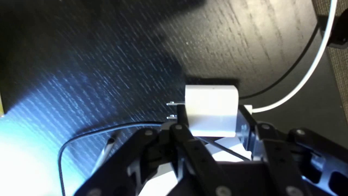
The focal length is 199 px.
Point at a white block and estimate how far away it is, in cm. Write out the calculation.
Position in the image: (212, 98)
Opposite edges: (185, 110), (237, 111)
Apparent size = √((237 − 185)² + (111 − 110)²) = 52 px
Actual size ≈ 4.1 cm
Distance = focal length × actual size ÷ apparent size = 199 × 4.1 ÷ 52 = 15.7 cm
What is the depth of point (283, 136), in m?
0.125
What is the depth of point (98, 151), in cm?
22.0
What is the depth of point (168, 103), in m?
0.195
